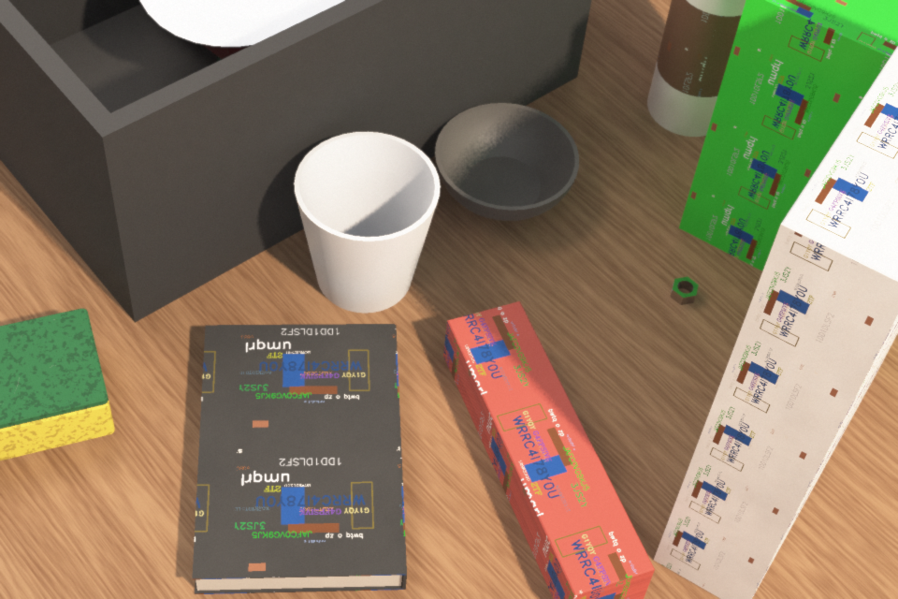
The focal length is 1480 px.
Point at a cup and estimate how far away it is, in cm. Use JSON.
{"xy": [366, 204], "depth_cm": 96.4}
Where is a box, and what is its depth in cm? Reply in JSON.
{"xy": [544, 459], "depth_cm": 84.9}
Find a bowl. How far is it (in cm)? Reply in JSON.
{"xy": [506, 161], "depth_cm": 103.5}
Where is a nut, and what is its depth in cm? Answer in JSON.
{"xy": [687, 285], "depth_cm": 97.9}
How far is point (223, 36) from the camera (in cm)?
95.0
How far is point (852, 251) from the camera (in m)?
0.610
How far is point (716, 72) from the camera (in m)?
1.017
